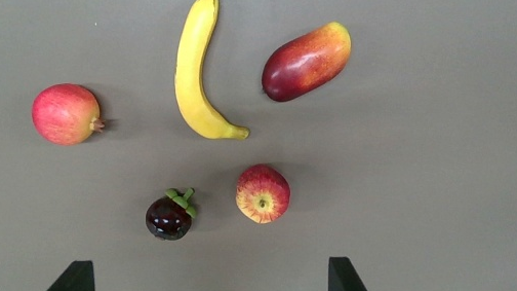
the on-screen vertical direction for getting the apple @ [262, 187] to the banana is up
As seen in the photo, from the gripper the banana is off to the left.
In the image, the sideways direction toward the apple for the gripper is right.
